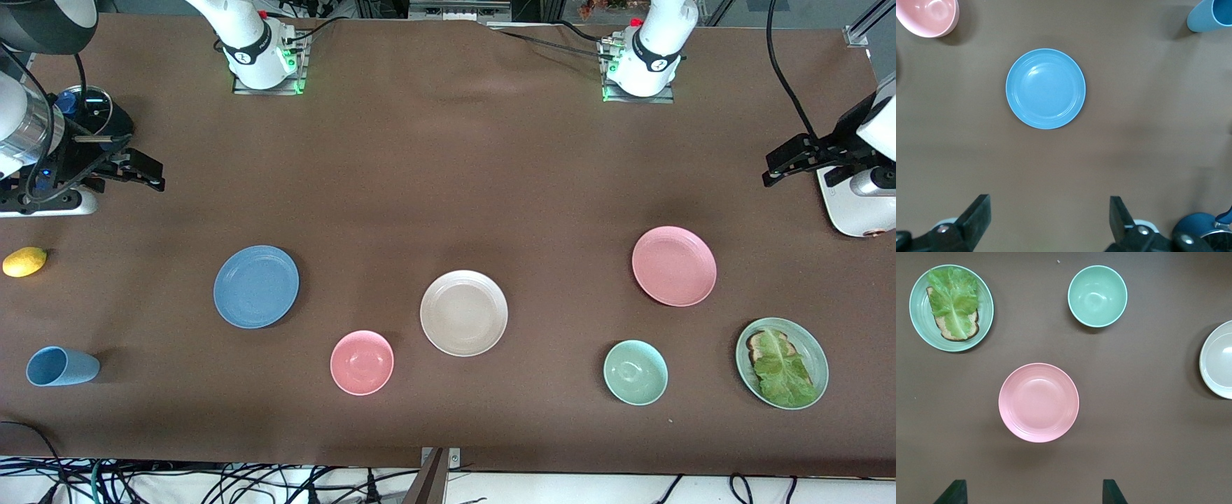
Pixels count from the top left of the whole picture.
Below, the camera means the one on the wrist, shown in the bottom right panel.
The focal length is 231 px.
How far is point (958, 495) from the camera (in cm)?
13.5
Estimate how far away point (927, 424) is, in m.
0.60
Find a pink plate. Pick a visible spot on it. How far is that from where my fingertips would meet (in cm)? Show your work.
Where the fingertips would meet: at (1035, 484), depth ≈ 16.4 cm
Pink plate: at (1039, 402), depth ≈ 59.2 cm
Ahead = object depth − fingertip depth = 59.2 − 16.4 = 42.8 cm
Right of the fingertips ≈ -1.7 cm
Down from the fingertips ≈ -4.8 cm
Straight-line distance = √(ahead² + right² + down²) = √(42.8² + (-1.7)² + (-4.8)²) = 43.1 cm
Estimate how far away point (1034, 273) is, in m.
0.56
